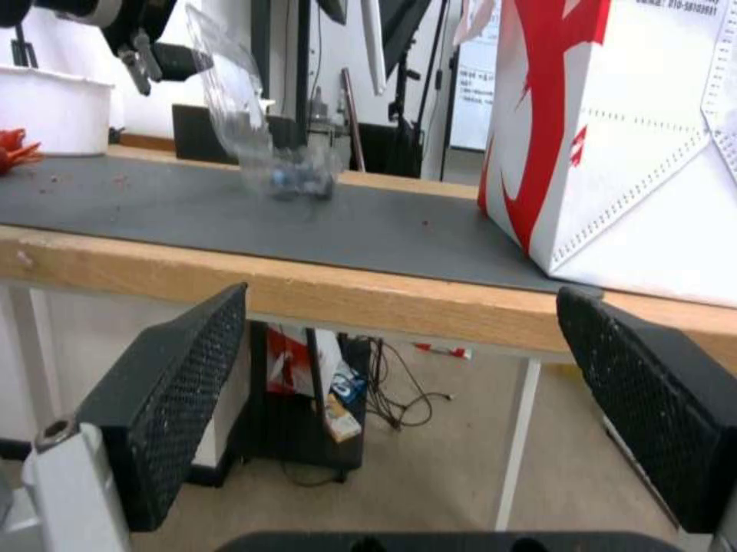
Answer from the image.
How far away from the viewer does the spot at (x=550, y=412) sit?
166.4 cm
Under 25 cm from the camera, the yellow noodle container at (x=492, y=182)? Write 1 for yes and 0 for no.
The camera can't see the yellow noodle container from here.
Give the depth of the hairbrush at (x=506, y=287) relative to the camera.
I can't find the hairbrush in this picture.
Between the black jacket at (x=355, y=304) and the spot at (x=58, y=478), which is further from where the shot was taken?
This photo doesn't show any black jacket.
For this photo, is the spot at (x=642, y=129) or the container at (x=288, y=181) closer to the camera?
the spot at (x=642, y=129)
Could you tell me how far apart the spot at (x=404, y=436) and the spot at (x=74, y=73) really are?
130.7 cm
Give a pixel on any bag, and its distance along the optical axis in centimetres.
(x=613, y=139), 27.6 cm
